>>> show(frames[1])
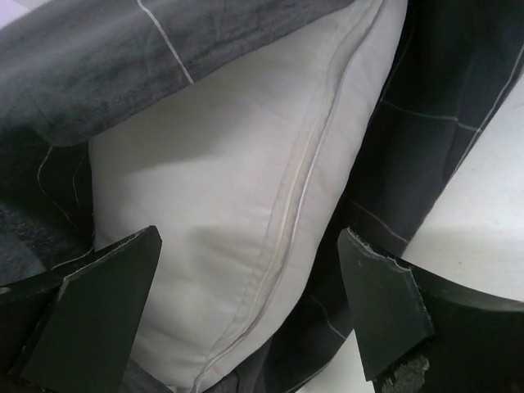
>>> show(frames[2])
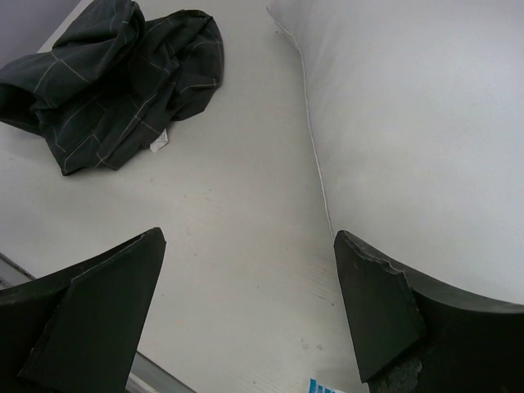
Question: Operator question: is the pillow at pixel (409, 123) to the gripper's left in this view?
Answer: Nope.

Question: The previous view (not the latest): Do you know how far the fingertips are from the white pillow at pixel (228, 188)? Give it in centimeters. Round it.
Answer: I'd put it at 3 centimetres.

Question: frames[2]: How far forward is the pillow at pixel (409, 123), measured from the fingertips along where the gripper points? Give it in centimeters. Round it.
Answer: 10 centimetres.

